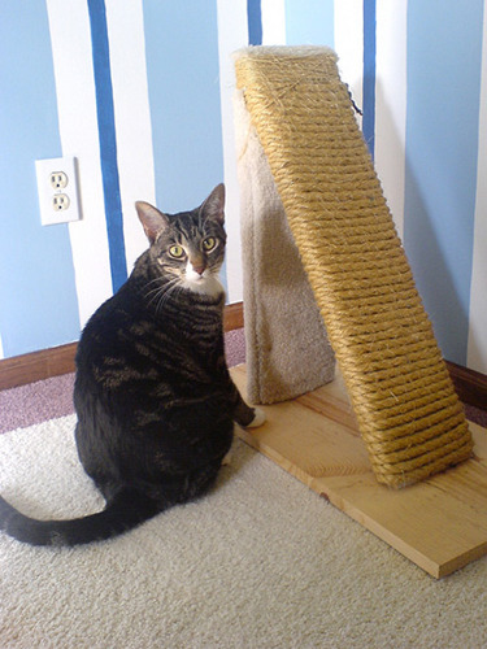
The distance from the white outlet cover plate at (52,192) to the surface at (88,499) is fifty-seven centimetres.
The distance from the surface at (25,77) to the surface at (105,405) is sixty-two centimetres.
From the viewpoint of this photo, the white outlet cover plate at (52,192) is one hundred eighty-two centimetres away.
